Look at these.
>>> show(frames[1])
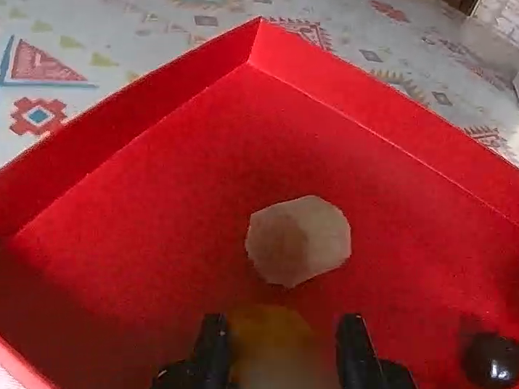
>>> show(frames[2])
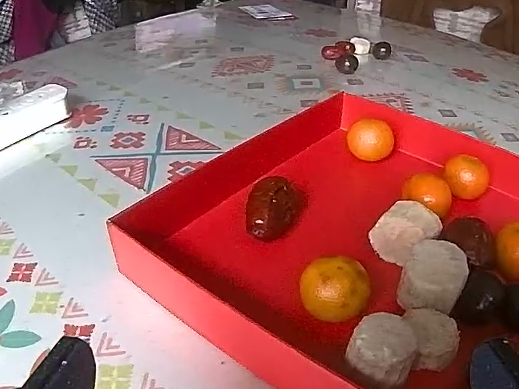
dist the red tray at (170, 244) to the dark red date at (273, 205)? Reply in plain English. distance from the red tray at (170, 244) to the dark red date at (273, 205) is roughly 0.064 metres
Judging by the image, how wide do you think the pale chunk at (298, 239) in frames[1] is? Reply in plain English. The real-world width of the pale chunk at (298, 239) in frames[1] is close to 0.040 metres.
